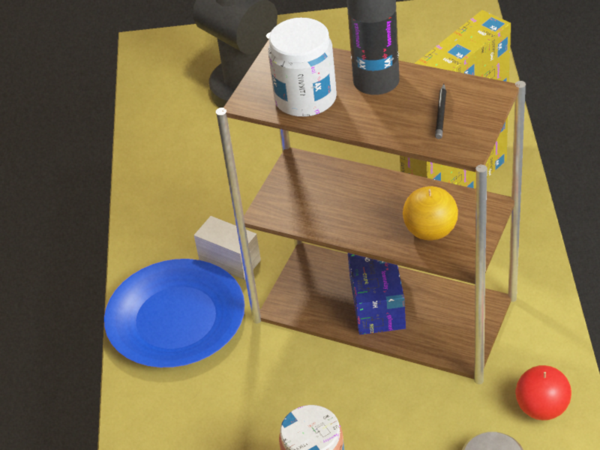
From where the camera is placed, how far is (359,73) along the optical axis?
5.615 ft

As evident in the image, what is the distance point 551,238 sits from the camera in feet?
6.861

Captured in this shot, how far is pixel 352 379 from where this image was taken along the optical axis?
6.352ft

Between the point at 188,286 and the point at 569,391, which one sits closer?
the point at 569,391

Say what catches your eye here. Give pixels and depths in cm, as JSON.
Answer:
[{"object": "plate", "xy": [174, 313], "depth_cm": 204.8}, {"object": "pen", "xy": [440, 112], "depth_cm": 167.8}]

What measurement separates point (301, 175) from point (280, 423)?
35.1 cm

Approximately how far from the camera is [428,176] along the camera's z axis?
2.046 m

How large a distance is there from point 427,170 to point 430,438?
1.362ft

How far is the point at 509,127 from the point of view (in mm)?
2273

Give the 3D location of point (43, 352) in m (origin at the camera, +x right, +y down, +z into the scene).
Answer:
(-0.553, 0.276, 2.926)

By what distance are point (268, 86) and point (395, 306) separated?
39.3 cm

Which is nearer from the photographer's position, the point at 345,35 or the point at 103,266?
the point at 345,35

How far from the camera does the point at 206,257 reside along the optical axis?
2104 millimetres

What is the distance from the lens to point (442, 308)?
200.2 cm

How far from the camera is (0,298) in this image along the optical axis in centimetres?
304.8

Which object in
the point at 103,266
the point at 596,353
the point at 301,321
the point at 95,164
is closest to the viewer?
the point at 301,321

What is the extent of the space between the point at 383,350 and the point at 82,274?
4.189ft

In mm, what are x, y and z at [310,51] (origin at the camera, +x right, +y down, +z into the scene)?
(13, -210, 1636)
